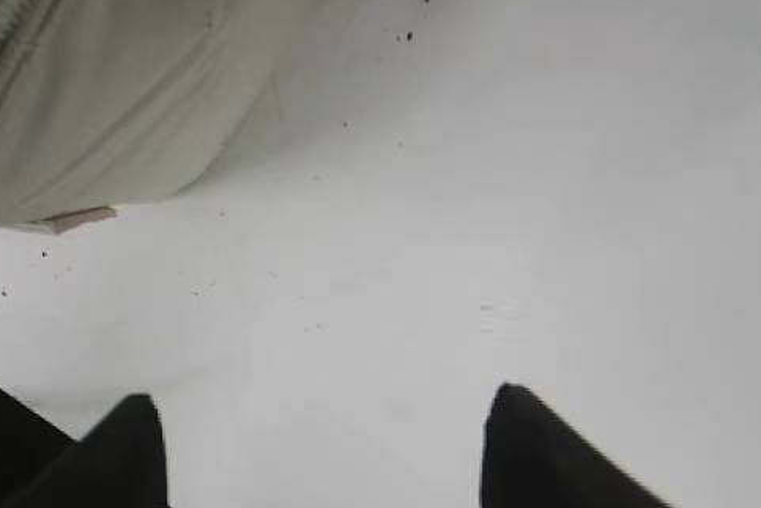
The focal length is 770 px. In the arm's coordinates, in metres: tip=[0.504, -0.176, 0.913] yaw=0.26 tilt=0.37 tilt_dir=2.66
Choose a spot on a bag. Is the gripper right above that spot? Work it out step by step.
Bag: pixel (32, 85)
Going straight down, the gripper lands at: (427, 305)
Offset right in the picture ~ -0.060 m
Offset up in the picture ~ 0.058 m
Picture right, in the arm's axes = (cos(yaw), sin(yaw)) = (cos(0.26), sin(0.26)) = (0.966, 0.257)
Picture up, in the arm's axes = (-sin(yaw), cos(yaw)) = (-0.257, 0.966)
Move = offset right * picture right + offset up * picture up = -0.060 * (0.966, 0.257) + 0.058 * (-0.257, 0.966) = (-0.073, 0.041) m
Goal = tip + move = (0.504, -0.176) + (-0.073, 0.041) = (0.431, -0.135) m
Length of the move = sqrt((-0.073)**2 + 0.041**2) = 0.084 m
Lined up (within 0.02 m)? 0.084 >= 0.02, so no
